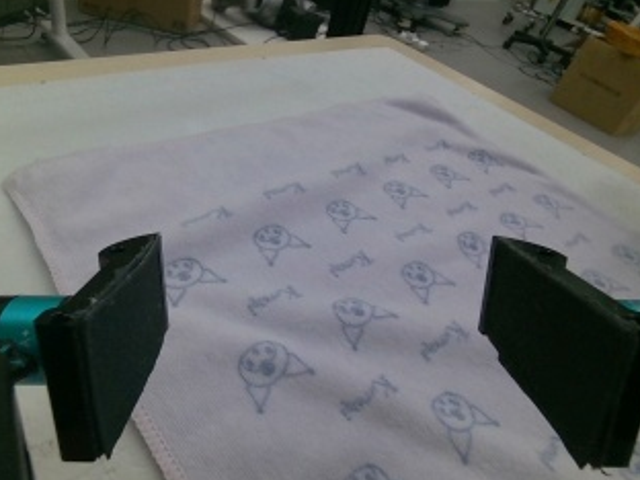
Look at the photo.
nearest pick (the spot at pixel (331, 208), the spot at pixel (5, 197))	the spot at pixel (5, 197)
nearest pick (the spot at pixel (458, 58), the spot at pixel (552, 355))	the spot at pixel (552, 355)
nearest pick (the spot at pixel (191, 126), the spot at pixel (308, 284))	the spot at pixel (308, 284)
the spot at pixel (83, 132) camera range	26.6 cm
